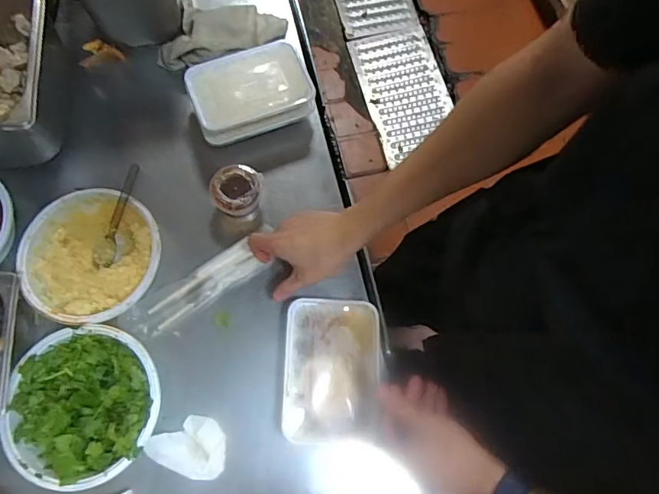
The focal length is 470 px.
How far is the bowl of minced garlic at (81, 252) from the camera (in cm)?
59.9
